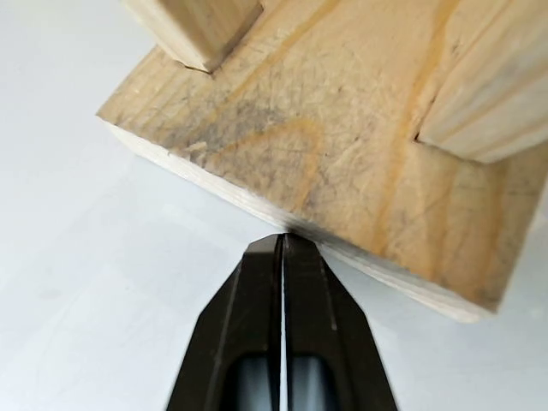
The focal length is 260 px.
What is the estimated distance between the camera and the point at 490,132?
0.063 meters

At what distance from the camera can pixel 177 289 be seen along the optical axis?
113mm

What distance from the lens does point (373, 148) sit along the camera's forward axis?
7.8 centimetres

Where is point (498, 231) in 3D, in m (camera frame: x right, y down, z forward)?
(0.056, 0.002, 0.066)

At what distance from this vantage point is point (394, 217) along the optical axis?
0.071 m

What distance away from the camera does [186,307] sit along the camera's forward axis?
110 mm

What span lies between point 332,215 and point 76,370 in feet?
0.399

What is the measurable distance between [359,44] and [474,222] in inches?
2.69

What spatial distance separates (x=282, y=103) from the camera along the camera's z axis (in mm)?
89

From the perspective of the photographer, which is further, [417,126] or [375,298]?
[375,298]

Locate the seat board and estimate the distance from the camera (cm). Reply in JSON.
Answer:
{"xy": [342, 154], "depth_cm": 8.0}

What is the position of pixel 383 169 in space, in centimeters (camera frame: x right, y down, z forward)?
(3.0, -1.6, 7.6)

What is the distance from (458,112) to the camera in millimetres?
63

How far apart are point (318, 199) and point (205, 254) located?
0.208 ft

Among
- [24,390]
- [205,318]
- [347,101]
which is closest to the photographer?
[205,318]

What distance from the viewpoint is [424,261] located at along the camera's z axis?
69mm

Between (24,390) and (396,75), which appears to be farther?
(24,390)

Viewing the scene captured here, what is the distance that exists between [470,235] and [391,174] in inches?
1.00
